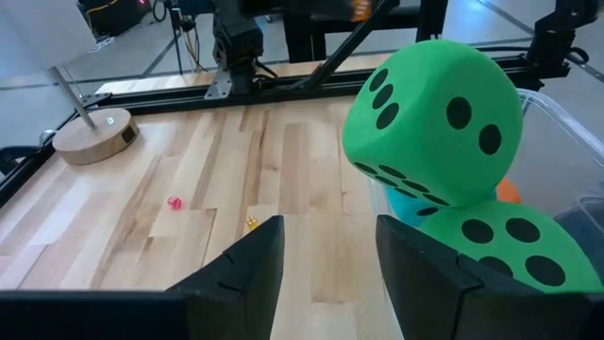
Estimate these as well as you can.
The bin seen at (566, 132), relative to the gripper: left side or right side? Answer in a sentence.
To reach the bin seen at (566, 132), the hand has to go right.

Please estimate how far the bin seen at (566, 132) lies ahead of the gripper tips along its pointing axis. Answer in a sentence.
Only counting the approach direction, the bin seen at (566, 132) is forward of the fingertip plane by 164 mm.

